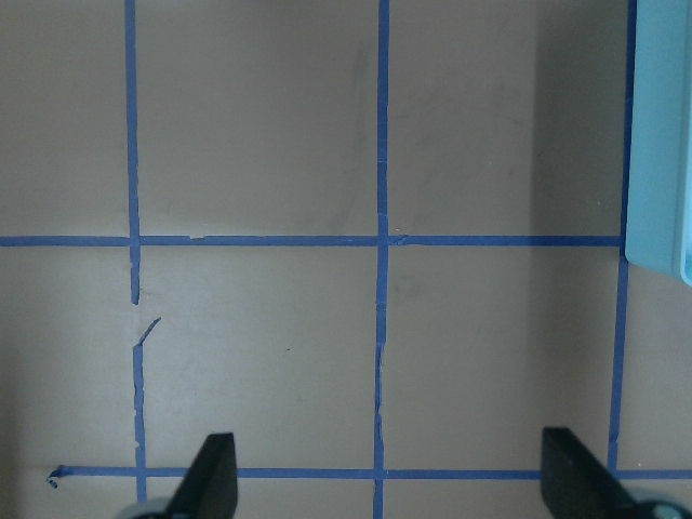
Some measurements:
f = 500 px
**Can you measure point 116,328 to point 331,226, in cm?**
24.2 centimeters

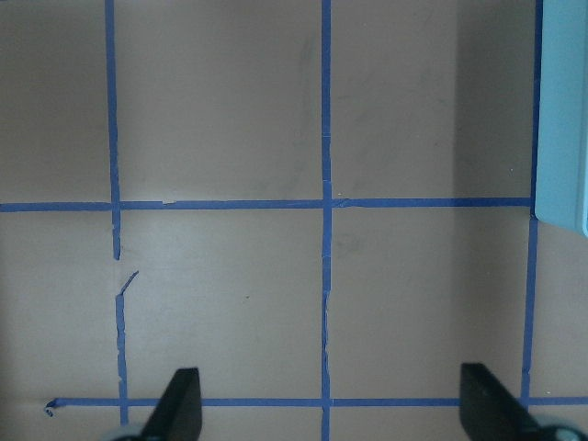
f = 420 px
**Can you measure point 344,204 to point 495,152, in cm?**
18.4 centimeters

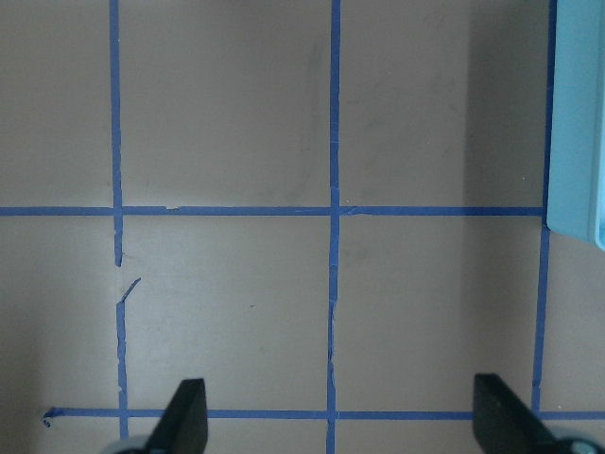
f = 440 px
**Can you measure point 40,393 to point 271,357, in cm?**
28.1 centimeters

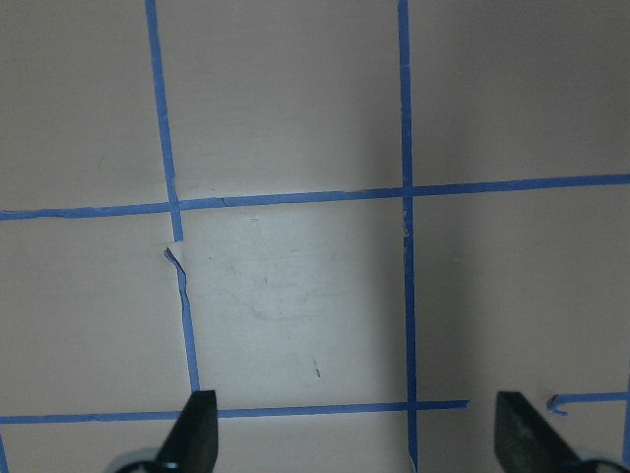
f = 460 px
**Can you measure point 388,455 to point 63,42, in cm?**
55.7 centimeters

